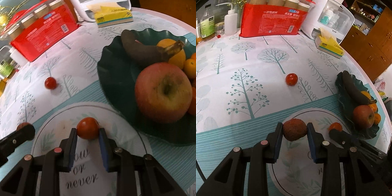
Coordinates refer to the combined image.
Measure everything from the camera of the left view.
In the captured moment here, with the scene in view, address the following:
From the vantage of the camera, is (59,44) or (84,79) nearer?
(84,79)

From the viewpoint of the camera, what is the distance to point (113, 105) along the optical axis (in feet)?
0.379

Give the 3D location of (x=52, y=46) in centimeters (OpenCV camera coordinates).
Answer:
(-19.1, -23.5, 36.9)

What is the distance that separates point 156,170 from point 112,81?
0.121 meters

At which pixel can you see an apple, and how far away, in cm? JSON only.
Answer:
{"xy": [163, 94], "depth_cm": 7.2}

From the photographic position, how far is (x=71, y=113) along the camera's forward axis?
159mm

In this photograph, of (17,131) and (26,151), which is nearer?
(17,131)

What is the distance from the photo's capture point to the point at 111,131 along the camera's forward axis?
125 mm

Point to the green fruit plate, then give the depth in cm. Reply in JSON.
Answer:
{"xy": [113, 83], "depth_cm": 13.9}

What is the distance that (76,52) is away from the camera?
10.09 inches

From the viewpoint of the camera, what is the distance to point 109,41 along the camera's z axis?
0.236 meters

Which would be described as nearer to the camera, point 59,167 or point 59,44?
point 59,167

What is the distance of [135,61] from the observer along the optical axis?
135 mm

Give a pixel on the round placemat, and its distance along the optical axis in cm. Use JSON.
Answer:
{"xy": [127, 139], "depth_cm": 11.4}

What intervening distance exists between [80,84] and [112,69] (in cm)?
6.8

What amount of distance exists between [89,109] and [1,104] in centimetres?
46.8

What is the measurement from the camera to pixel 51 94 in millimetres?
200

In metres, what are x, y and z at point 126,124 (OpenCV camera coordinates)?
(0.037, 0.034, 0.124)

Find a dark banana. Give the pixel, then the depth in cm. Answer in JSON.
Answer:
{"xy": [141, 49], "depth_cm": 11.7}

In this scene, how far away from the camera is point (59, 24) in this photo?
0.320m

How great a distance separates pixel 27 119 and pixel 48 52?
0.290 m
